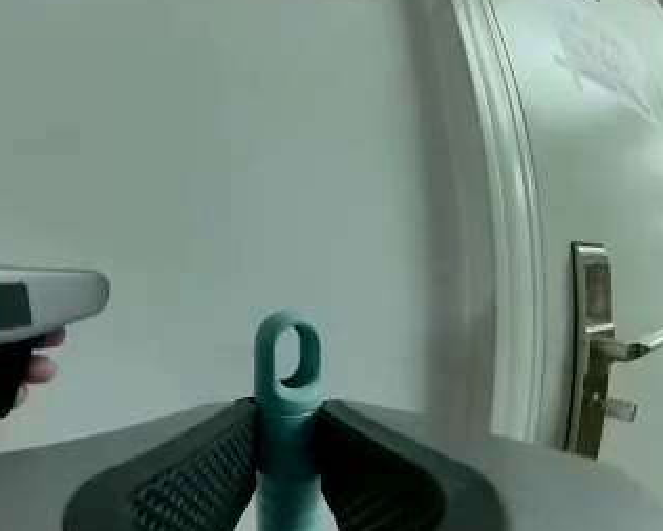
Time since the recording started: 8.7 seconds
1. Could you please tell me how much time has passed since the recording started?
8.7 seconds have passed since the recording started.
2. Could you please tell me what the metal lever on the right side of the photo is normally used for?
It is normally used for opening and closing a door.
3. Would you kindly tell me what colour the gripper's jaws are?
The gripper's jaws are black.
4. Estimate the distance from the camera to the spot at (288, 490). Report lengths in cm.
10.2 centimeters
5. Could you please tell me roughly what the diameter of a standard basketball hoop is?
A standard basketball hoop is about 46 centimetres (18 inches) in diameter.
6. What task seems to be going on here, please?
Gripping a pole with a looped end
